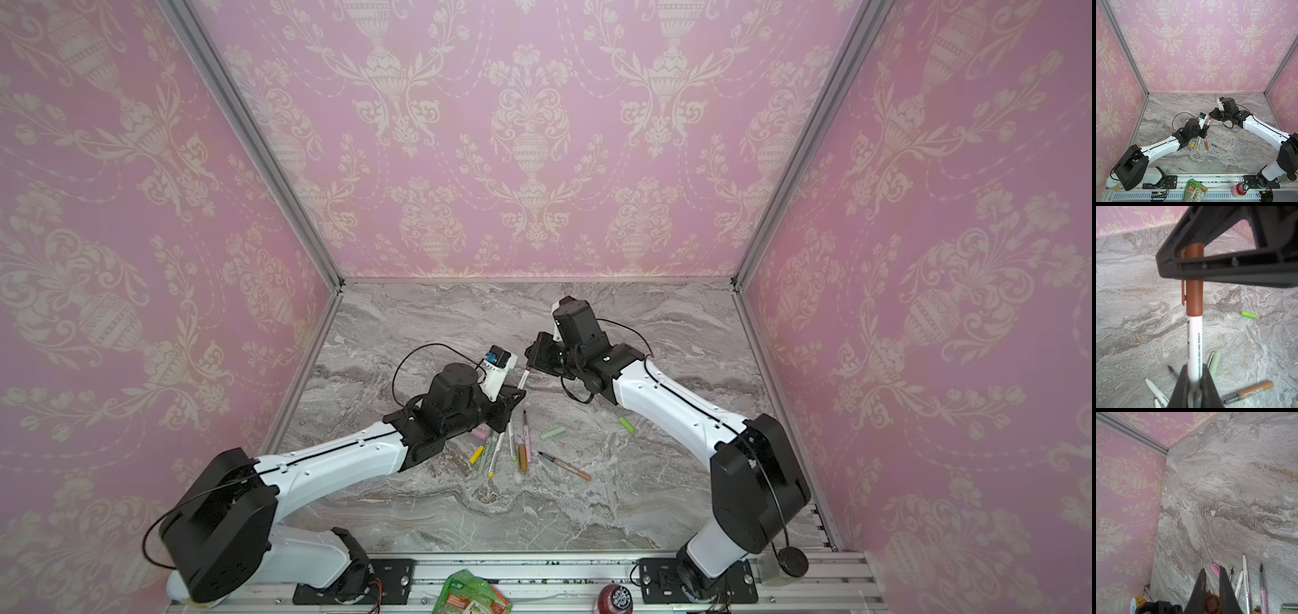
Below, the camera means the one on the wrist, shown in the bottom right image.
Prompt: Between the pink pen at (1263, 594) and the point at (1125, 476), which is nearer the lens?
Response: the pink pen at (1263, 594)

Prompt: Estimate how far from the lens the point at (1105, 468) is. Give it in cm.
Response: It's roughly 55.2 centimetres from the lens.

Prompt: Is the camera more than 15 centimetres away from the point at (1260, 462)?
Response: Yes

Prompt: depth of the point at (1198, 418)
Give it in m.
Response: The camera is 0.451 metres from the point at (1198, 418).

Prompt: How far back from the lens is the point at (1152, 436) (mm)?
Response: About 624 millimetres.

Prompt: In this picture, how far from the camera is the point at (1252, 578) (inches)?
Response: Roughly 9.4 inches.

